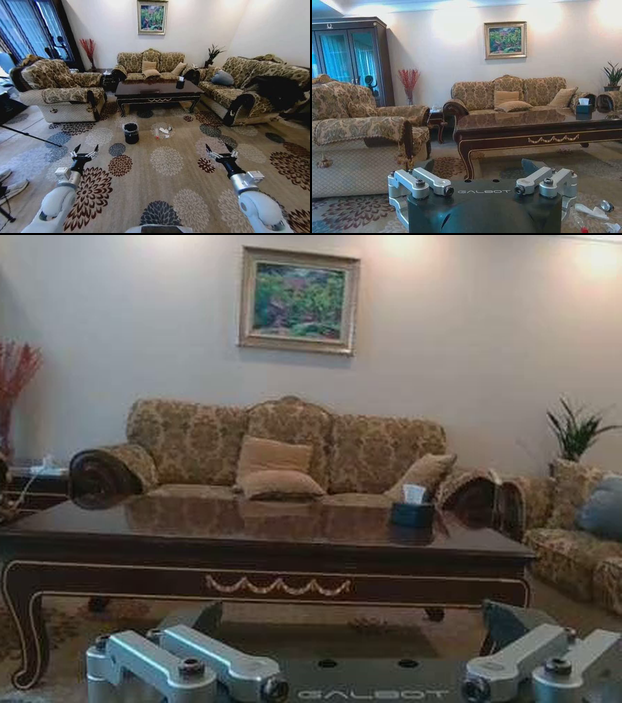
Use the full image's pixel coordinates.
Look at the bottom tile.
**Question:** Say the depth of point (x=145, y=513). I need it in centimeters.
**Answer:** Approximately 205.4 centimeters.

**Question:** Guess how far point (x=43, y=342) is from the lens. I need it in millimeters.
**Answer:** I'd estimate 3700 millimeters.

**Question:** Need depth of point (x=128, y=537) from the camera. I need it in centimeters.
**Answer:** It's about 167.2 centimeters away.

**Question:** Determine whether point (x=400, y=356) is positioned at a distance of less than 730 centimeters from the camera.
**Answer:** Yep.

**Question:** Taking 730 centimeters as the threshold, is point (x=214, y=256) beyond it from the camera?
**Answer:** Nope.

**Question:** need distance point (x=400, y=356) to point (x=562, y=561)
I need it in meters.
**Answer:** 2.062 meters

